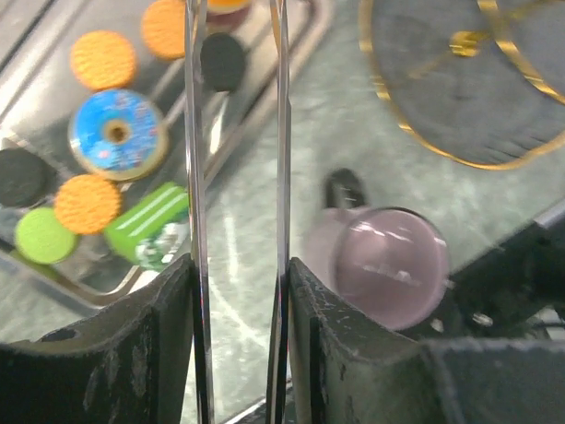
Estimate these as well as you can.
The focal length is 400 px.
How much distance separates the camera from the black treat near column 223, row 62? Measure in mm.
About 328 mm.

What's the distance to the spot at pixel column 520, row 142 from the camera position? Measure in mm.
395 mm or so.

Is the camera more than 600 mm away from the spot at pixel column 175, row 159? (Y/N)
N

